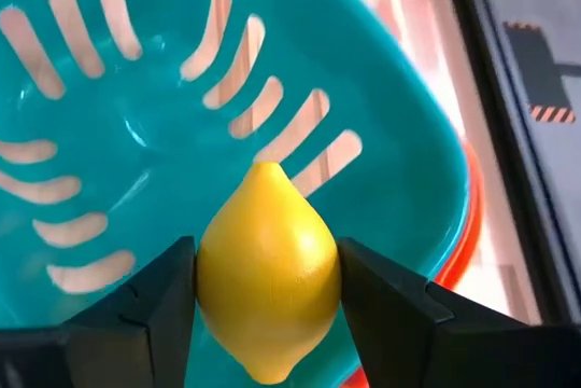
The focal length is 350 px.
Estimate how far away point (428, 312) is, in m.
0.063
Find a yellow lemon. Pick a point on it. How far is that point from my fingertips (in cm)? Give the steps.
Where the fingertips would meet: at (277, 252), depth ≈ 10.9 cm
Yellow lemon: at (268, 268), depth ≈ 8.7 cm
Ahead = object depth - fingertip depth = 8.7 - 10.9 = -2.2 cm
Right of the fingertips ≈ -0.4 cm
Down from the fingertips ≈ 0.0 cm
Straight-line distance = √(ahead² + right² + down²) = √((-2.2)² + (-0.4)² + 0.0²) = 2.2 cm
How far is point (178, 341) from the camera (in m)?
0.078
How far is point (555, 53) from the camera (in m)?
1.653
